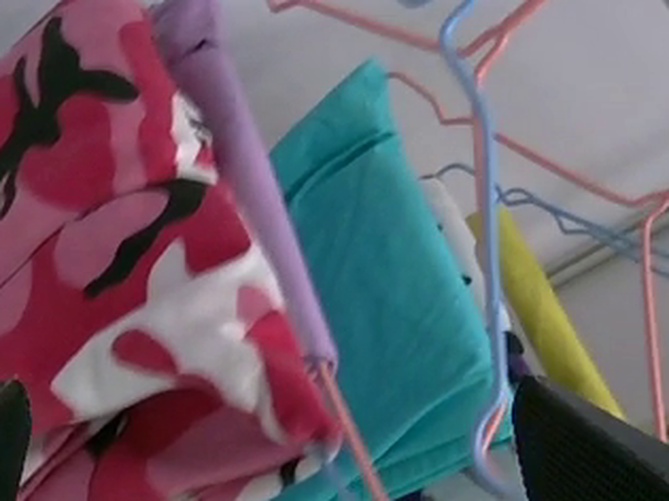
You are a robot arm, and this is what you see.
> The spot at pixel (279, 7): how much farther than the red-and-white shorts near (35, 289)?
around 34.0 centimetres
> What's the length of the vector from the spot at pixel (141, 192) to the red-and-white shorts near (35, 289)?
around 6.2 centimetres
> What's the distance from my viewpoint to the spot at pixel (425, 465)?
around 46.3 centimetres
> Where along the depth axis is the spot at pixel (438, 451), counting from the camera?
around 46.2 centimetres
